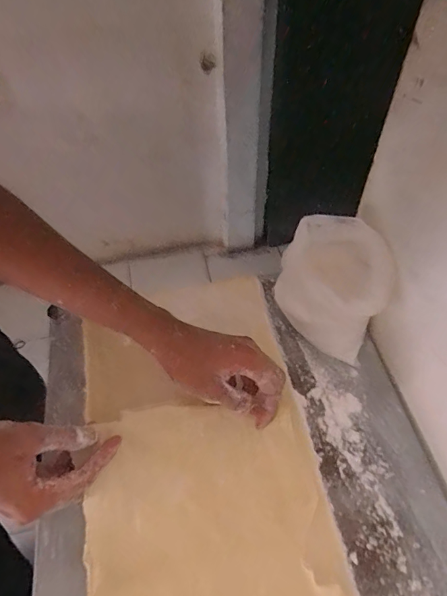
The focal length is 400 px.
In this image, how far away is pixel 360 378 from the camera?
17.97 inches

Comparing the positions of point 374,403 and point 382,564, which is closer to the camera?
point 382,564

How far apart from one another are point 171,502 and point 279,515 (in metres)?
0.102

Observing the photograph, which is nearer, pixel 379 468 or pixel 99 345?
pixel 379 468

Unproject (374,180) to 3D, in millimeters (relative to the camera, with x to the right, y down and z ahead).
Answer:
(161, -124, 425)

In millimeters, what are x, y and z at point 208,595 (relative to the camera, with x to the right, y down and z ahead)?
(-13, 255, 344)

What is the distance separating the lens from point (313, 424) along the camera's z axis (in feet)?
1.413

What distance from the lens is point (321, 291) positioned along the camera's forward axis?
416 mm

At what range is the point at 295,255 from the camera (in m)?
0.430

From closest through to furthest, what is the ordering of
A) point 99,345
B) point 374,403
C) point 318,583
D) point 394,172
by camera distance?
point 318,583 < point 394,172 < point 374,403 < point 99,345

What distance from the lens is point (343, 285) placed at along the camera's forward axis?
0.414 meters

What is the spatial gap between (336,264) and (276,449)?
20.0 centimetres

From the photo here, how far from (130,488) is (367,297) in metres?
0.295

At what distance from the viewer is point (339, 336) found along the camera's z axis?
43.1 cm

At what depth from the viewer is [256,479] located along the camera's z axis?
0.387 m

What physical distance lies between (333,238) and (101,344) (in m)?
0.296

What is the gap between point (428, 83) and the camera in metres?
0.303

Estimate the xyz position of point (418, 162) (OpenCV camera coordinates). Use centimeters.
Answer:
(17.8, -12.4, 36.7)

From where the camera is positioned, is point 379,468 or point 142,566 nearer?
point 142,566

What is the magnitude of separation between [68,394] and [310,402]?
271mm

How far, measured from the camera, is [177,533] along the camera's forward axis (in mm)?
365

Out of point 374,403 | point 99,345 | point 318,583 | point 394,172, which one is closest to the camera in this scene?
point 318,583

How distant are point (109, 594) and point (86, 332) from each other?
26.6 cm
